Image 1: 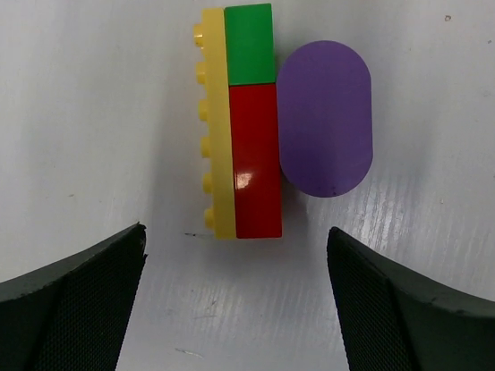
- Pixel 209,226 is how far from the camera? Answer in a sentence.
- The camera is 155 mm from pixel 209,226.
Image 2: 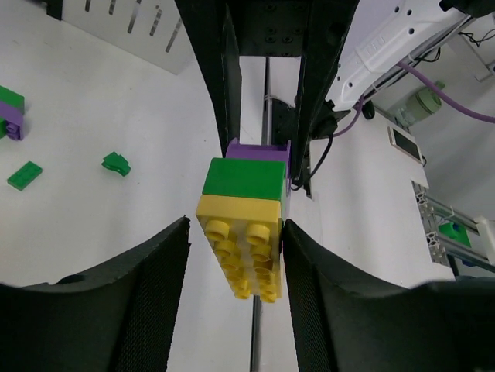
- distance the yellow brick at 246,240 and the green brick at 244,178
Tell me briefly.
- Straight line: 25 mm.
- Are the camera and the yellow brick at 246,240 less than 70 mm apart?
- No.
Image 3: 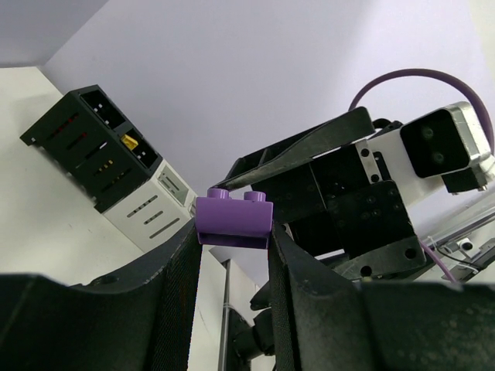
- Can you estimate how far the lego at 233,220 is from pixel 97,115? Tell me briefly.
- About 478 mm apart.
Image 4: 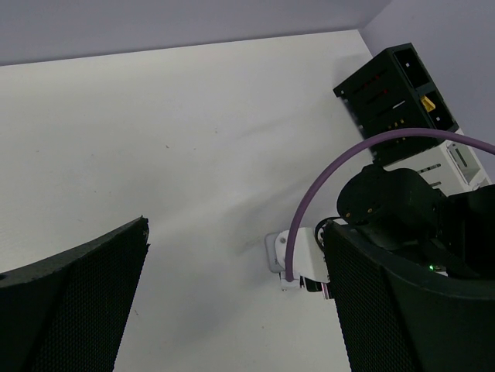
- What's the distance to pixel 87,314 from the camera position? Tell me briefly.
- Roughly 94 mm.
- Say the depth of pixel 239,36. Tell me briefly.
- Maybe 529 mm.
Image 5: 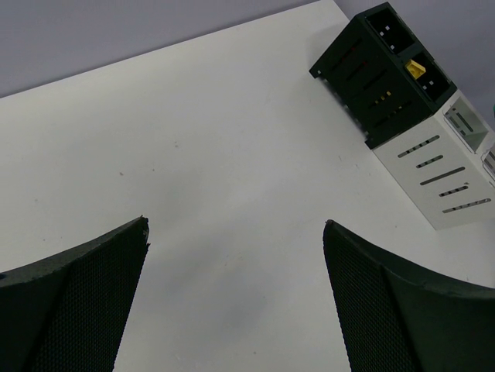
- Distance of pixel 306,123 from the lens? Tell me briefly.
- 518 mm, roughly.
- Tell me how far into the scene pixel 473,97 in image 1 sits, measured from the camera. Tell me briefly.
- 168 mm or so.
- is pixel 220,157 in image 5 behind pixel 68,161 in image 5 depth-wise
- Yes.
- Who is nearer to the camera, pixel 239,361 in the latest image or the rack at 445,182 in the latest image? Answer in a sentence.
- It looks like pixel 239,361 in the latest image is nearer.
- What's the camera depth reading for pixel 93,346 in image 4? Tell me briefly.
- About 97 mm.
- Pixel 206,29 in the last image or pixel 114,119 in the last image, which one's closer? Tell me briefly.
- Looks like pixel 114,119 in the last image.
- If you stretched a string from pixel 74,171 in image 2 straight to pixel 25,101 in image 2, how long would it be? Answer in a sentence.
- The distance is about 111 mm.
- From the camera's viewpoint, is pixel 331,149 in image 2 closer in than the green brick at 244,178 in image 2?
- No.
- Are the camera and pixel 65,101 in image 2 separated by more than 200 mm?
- Yes.
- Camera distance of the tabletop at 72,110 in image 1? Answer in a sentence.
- I'd say 181 mm.
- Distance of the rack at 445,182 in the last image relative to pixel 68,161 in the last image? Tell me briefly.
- roughly 553 mm
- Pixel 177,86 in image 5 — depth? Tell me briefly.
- Depth: 443 mm.
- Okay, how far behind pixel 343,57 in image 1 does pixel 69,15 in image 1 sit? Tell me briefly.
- Looks like 37 mm.
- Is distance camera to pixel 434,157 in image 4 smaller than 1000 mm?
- Yes.
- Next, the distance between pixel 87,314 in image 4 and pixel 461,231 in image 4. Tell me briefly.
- About 281 mm, straight-line.
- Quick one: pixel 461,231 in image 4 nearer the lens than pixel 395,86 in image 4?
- Yes.
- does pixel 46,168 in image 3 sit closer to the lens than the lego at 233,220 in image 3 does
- No.
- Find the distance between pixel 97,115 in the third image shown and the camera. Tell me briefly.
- Somewhere near 508 mm.
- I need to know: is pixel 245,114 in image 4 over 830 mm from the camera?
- No.
